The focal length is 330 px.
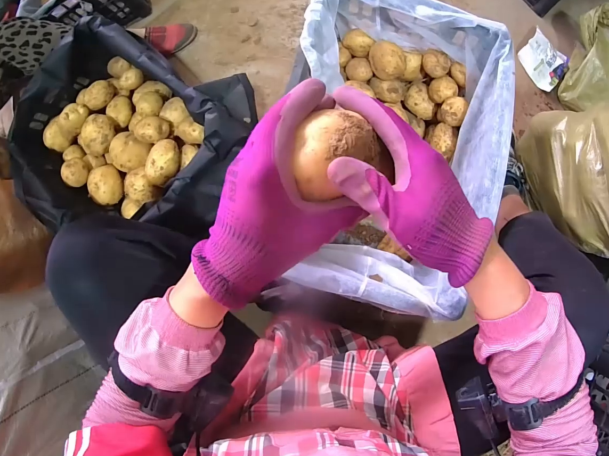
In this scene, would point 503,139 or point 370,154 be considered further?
point 503,139

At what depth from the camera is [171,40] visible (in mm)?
695

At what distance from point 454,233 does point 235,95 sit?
1.332 ft

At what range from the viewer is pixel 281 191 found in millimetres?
215

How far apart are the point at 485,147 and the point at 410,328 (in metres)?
0.439

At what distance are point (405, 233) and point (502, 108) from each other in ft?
1.205

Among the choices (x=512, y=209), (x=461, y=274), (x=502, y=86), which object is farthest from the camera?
(x=512, y=209)

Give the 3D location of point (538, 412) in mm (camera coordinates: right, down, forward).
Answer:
(206, 153, 195)

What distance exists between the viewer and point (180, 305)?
0.235m

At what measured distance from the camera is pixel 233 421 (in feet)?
1.122

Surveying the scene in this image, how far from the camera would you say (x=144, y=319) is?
25.3 centimetres

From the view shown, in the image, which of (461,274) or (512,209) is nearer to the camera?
(461,274)

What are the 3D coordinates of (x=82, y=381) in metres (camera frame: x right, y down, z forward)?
(-0.341, 0.229, 0.374)

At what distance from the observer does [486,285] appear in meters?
0.209

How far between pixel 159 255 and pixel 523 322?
349mm

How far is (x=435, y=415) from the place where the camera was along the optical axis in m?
0.318

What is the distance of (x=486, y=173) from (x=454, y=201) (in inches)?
11.10

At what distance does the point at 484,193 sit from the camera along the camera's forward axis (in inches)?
16.60

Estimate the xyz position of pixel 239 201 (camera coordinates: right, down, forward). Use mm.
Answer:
(-43, -18, 216)

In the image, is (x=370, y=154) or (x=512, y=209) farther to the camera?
(x=512, y=209)

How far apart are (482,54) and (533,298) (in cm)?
47.7

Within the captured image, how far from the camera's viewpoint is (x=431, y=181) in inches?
8.11

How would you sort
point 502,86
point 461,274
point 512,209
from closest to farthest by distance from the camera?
point 461,274
point 502,86
point 512,209
